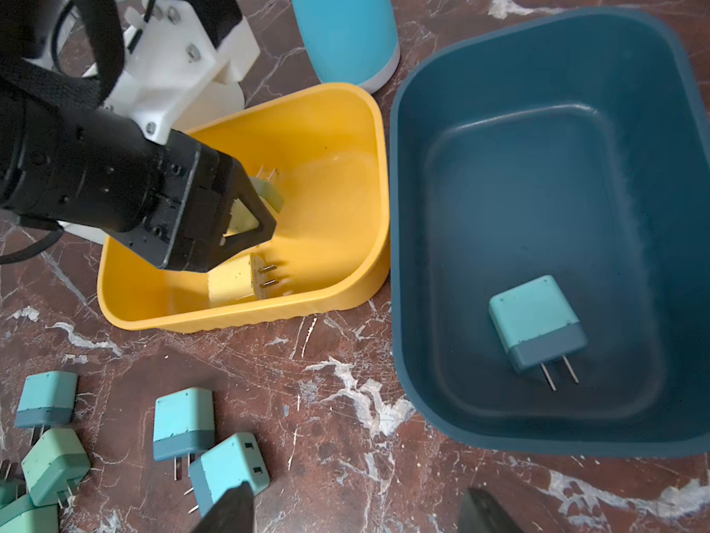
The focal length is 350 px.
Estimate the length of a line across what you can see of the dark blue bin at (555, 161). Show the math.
Physical span: about 24.6 cm
Opposite edges: (489, 34), (618, 456)
Span in pixels = sqrt((618 - 489)^2 + (456 - 34)^2) = 441 px
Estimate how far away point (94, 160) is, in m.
0.161
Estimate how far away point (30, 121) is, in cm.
13.8
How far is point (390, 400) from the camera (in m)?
0.256
